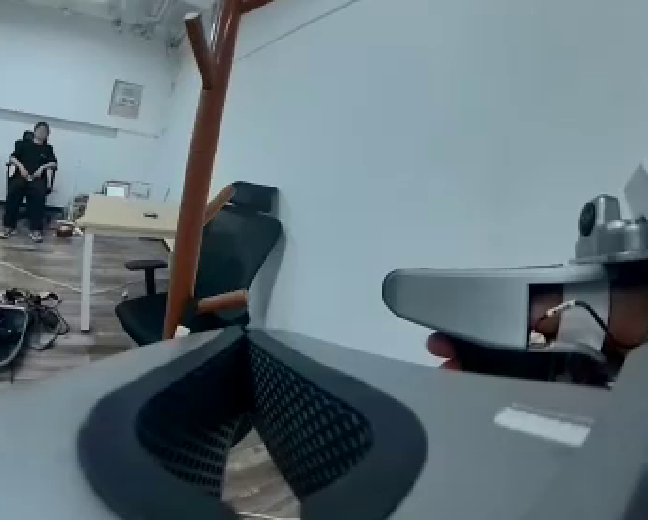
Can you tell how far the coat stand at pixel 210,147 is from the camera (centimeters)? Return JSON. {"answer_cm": 28.0}
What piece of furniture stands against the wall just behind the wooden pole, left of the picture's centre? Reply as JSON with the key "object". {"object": "black office chair"}
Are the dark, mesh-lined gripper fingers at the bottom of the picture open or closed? Closed at the tips
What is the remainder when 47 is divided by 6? The remainder is 5, because 6 times 7 is 42.
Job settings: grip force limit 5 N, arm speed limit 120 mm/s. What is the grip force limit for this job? The grip force limit is 5 N.
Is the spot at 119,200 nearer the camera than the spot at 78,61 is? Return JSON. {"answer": true}
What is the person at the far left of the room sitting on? The person is sitting on a dark chair.
